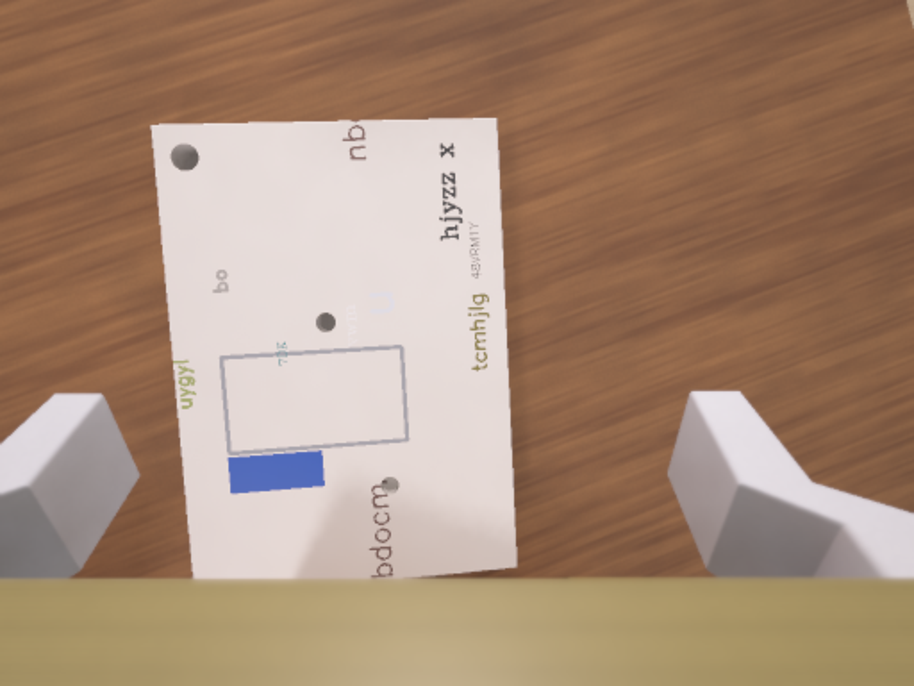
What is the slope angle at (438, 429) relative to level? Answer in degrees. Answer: 0
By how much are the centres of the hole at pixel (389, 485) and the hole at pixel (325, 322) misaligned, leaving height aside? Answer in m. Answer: 0.068
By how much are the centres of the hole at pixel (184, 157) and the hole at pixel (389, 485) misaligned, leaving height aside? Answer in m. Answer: 0.144
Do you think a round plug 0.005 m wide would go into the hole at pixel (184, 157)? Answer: yes
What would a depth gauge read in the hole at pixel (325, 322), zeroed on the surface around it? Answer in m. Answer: 0.012
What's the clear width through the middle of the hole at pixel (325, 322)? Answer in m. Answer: 0.008
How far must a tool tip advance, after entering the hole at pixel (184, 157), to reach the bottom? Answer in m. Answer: 0.015
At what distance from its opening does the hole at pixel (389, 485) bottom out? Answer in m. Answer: 0.005
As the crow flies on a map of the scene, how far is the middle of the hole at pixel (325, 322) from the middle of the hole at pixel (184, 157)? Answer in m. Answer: 0.078
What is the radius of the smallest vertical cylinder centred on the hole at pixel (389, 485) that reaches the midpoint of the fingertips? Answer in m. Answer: 0.047
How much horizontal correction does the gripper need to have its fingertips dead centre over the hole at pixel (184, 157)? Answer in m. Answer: 0.109
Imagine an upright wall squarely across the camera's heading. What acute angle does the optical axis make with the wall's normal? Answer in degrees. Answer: 83
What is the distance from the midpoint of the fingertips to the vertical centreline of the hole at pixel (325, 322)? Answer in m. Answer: 0.032
